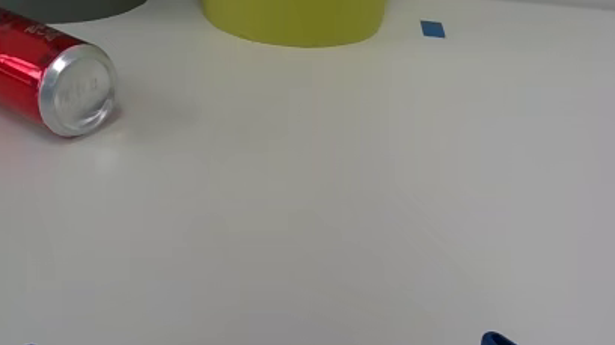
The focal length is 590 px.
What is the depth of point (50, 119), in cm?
31.1
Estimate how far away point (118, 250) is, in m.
0.260
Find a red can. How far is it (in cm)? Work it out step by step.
Location: (64, 85)
Edges: (7, 106), (48, 27)
Size in pixels = √((48 − 7)² + (106 − 27)²) = 89 px
True size ≈ 4.9 cm
Depth = focal length × true size ÷ size in pixels = 590 × 4.9 ÷ 89 = 32.5 cm
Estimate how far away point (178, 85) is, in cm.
39.4
